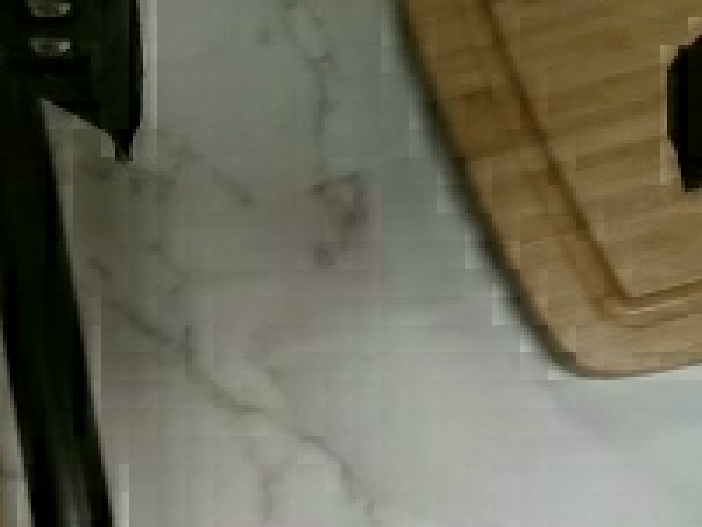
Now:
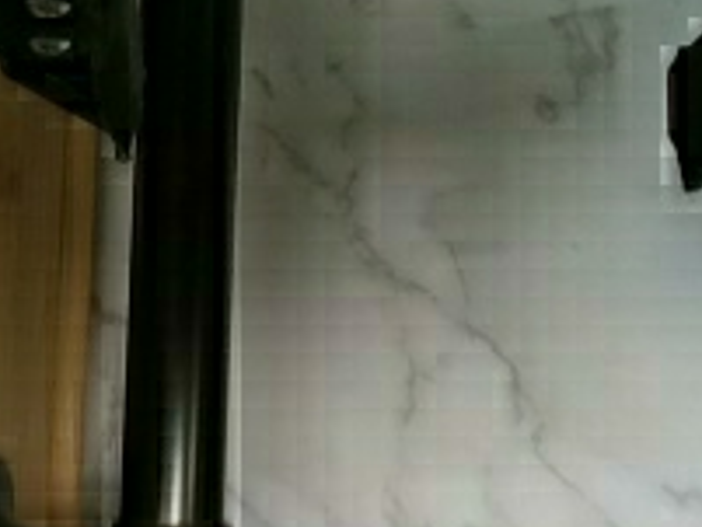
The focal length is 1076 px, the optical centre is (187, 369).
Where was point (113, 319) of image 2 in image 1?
[12, 476]
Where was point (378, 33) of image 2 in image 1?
[185, 214]
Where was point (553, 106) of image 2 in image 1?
[328, 254]
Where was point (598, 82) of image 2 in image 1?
[358, 226]
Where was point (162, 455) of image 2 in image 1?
out of view
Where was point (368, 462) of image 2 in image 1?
out of view
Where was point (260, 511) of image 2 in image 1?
out of view
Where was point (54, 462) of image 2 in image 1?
out of view
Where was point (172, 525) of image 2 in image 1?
out of view
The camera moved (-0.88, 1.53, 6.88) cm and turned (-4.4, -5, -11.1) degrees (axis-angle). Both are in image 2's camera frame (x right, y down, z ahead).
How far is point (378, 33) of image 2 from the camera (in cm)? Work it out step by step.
Same point in image 1: (185, 214)
Lens distortion: small
With the camera's turn undone = (185, 214) rotated by (4.4, 5, 11.1) degrees = (318, 140)
Shift in y = 140 - 33 = 107 px
Pixels from centre = 140 - 369 = -229 px
Depth = (focal length * move down - pixels from centre * move ahead) / shift = (1076 * 1.53 - (-229) * 6.88) / 107 = (1646.28 - (-1575.52)) / 107 = 3221.8 / 107 = 30.1 cm
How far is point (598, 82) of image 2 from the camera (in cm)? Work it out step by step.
Same point in image 1: (358, 226)
Lens distortion: small
With the camera's turn undone = (358, 226) rotated by (4.4, 5, 11.1) degrees = (492, 184)
Shift in x = 492 - 598 = -106 px
Pixels from centre = 492 - 187 = 305 px
Depth = (focal length * move right - pixels from centre * move ahead) / shift = (1076 * (-0.88) - 305 * 6.88) / (-106) = (-946.88 - 2098.4) / (-106) = -3045.28 / (-106) = 28.7 cm
